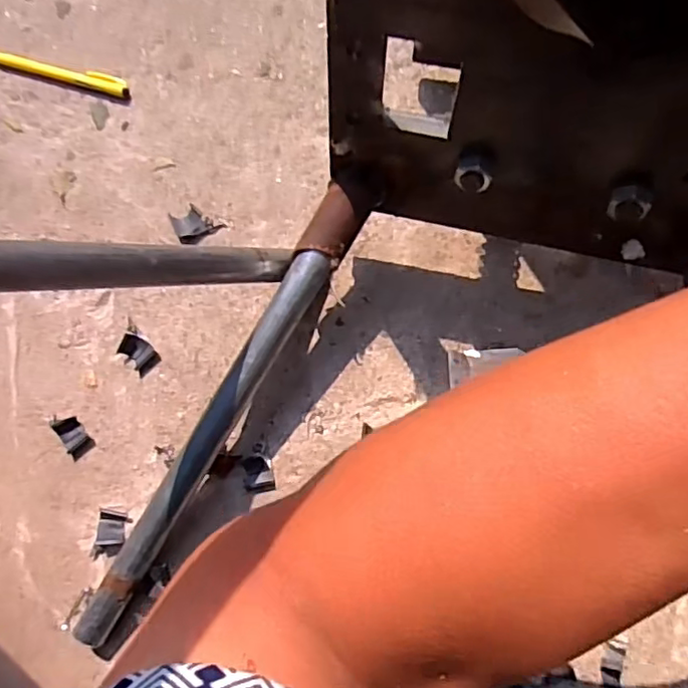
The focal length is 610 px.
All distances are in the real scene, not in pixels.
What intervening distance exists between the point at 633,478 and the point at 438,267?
1.059 ft

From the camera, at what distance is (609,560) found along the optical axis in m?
0.17

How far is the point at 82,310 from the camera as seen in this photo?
48.9 centimetres

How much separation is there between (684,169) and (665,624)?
0.31 metres

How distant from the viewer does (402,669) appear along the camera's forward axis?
0.581 ft

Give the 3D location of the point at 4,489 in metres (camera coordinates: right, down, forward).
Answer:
(-0.268, 0.115, 0.477)

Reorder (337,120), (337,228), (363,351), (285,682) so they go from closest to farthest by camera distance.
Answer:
(285,682) → (337,120) → (337,228) → (363,351)

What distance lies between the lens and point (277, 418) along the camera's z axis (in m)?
0.47

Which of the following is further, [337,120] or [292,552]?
[337,120]

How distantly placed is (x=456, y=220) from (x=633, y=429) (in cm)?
27.7

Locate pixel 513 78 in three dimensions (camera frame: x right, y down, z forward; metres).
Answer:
(0.085, -0.133, 0.310)

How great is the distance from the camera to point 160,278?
0.34m

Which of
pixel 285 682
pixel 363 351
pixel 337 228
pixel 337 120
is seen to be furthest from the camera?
pixel 363 351

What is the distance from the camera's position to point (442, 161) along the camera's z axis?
0.37m

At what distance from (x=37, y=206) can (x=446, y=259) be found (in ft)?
1.10

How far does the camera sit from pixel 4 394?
48.1 centimetres

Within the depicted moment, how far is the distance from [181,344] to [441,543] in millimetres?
352

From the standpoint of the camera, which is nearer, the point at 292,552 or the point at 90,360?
the point at 292,552

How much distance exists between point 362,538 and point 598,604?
0.07 metres

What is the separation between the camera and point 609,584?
0.554ft

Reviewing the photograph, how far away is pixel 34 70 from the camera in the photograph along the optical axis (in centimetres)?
50.8

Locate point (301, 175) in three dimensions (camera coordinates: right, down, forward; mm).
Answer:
(-34, -134, 484)

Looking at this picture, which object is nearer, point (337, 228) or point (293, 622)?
point (293, 622)
